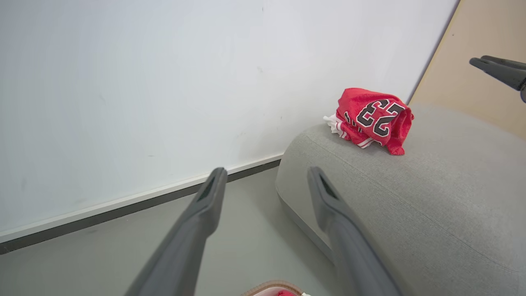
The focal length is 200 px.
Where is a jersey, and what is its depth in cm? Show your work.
Position in the image: (374, 117)
Edges: (362, 148), (374, 92)
Span in pixels = sqrt((374 - 362)^2 + (148 - 92)^2) = 57 px
Actual span: about 13.3 cm
Distance = focal length * actual span / span in pixels = 200 * 13.3 / 57 = 46.7 cm
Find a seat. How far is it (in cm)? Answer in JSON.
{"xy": [431, 197], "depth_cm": 37.3}
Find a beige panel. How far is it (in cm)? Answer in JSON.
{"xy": [473, 41], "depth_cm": 101.6}
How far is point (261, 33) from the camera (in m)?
0.568
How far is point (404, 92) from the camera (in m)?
1.347
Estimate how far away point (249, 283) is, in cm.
51.3
